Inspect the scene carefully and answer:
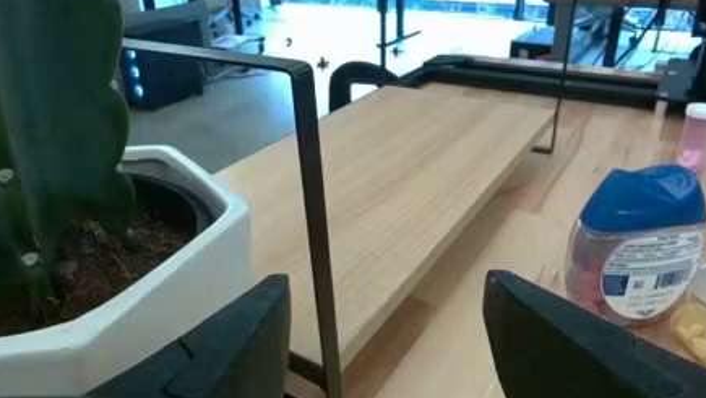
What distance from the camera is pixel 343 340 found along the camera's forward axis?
252mm

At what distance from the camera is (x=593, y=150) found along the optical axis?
0.56 metres

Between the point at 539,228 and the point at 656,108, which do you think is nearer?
the point at 539,228

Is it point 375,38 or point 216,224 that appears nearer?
point 216,224

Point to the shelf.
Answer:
(414,186)

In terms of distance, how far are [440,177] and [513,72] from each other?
0.46 metres

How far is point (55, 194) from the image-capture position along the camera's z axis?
0.499 ft

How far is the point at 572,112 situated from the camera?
0.66 meters

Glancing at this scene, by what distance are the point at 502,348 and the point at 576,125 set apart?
589 mm

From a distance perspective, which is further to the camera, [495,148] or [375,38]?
[375,38]

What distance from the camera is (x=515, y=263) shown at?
14.98 inches

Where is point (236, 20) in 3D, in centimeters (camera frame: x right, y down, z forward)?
(-91.0, -138.6, 407.0)

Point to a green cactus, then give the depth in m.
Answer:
[26,298], 0.153 m

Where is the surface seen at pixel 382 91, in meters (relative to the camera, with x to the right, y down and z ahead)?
(0.033, -0.122, 0.601)

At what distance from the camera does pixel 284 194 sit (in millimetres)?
387

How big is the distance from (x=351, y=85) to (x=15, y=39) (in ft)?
2.07

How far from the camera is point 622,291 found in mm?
302

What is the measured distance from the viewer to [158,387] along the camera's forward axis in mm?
60

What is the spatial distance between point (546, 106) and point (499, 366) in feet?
2.11
